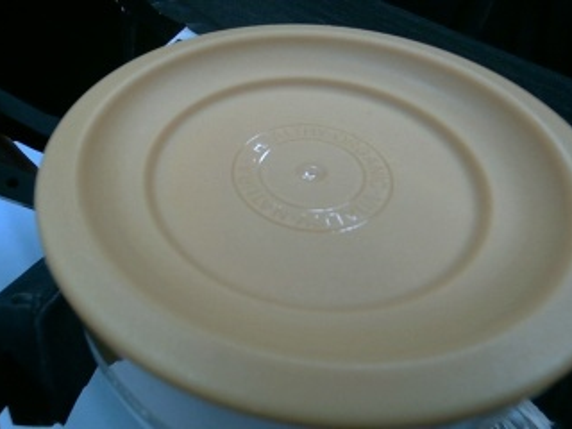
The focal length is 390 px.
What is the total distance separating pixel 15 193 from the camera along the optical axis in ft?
0.37

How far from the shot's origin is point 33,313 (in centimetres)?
6.6

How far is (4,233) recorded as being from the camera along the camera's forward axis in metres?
0.34

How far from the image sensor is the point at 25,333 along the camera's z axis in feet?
0.22

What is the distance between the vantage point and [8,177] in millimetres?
110

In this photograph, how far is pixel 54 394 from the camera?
0.07 m

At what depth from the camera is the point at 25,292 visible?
0.07 m
